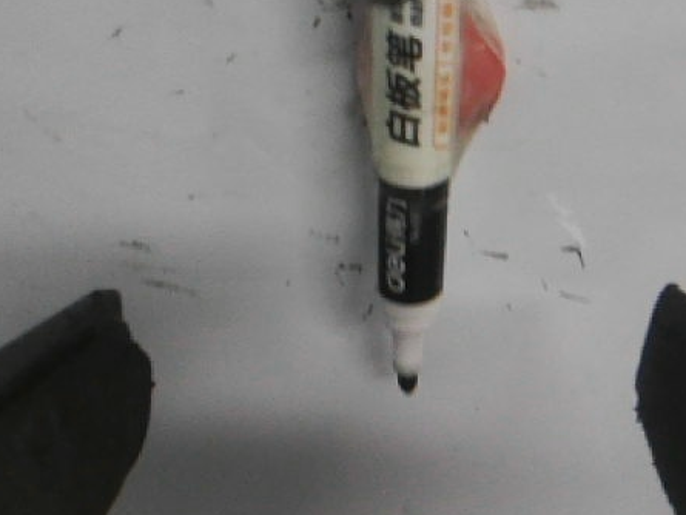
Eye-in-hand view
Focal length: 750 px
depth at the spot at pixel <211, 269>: 19.2 cm
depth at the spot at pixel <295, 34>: 15.3 cm
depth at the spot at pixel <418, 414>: 21.5 cm
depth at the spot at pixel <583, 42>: 14.8 cm
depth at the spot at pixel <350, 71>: 15.6 cm
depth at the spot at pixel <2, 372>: 8.8 cm
